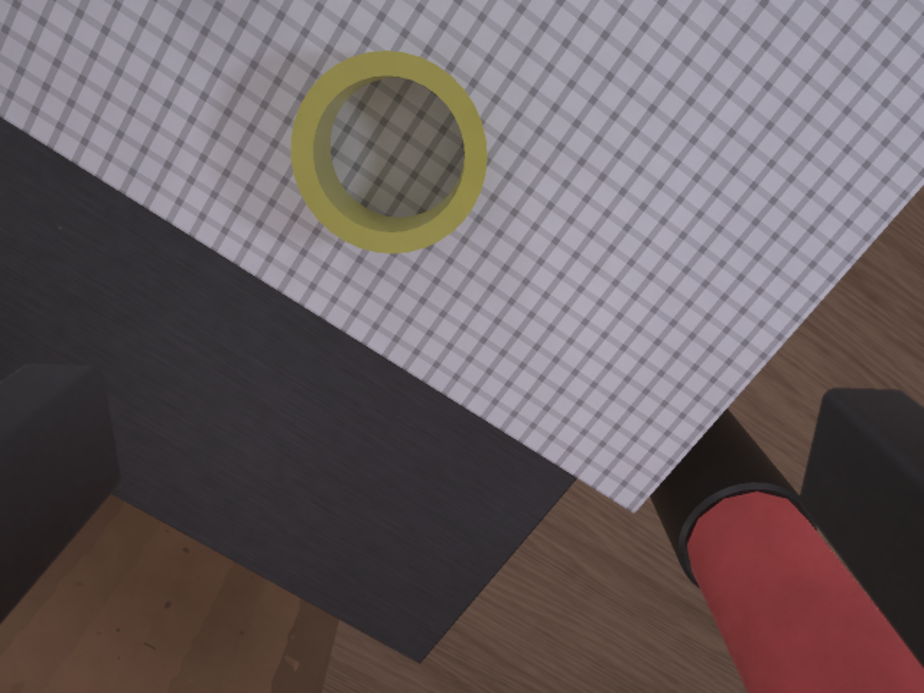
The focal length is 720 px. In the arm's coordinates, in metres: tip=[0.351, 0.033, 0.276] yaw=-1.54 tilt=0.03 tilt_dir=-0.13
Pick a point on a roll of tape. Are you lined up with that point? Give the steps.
Roll of tape: at (325, 178)
Spot straight below the gripper: (465, 196)
Gap right in the image ~ -0.074 m
Gap up in the image ~ 0.005 m
Image right, in the arm's axes = (cos(yaw), sin(yaw)) = (cos(-1.54), sin(-1.54)) = (0.031, -1.000)
Image up, in the arm's axes = (-sin(yaw), cos(yaw)) = (1.000, 0.031)
Move = gap right * image right + gap up * image up = -0.074 * (0.031, -1.000) + 0.005 * (1.000, 0.031) = (0.003, 0.074) m
Goal = tip + move = (0.351, 0.033) + (0.003, 0.074) = (0.354, 0.107) m
Distance to move = sqrt(0.003**2 + 0.074**2) = 0.074 m
Lined up (within 0.02 m)? 0.074 >= 0.02, so no
